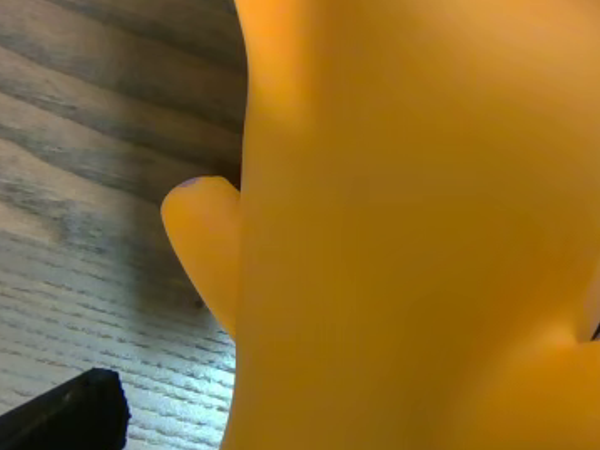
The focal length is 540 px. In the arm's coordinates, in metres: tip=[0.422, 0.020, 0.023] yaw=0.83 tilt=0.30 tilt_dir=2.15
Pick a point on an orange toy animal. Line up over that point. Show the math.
Orange toy animal: at (405, 266)
Going straight down, the gripper lands at: (368, 401)
Gap right in the picture ≈ 0.003 m
Gap up in the picture ≈ 0.029 m
Picture right, in the arm's axes = (cos(yaw), sin(yaw)) = (cos(0.83), sin(0.83)) = (0.675, 0.738)
Picture up, in the arm's axes = (-sin(yaw), cos(yaw)) = (-0.738, 0.675)
Move = gap right × picture right + gap up × picture up = 0.003 × (0.675, 0.738) + 0.029 × (-0.738, 0.675) = (-0.019, 0.022) m
New position = tip + move = (0.422, 0.020) + (-0.019, 0.022) = (0.403, 0.042) m
Distance to move = √((-0.019)² + 0.022²) = 0.029 m
Already lined up (within 0.02 m)? 0.029 ≥ 0.02, so no
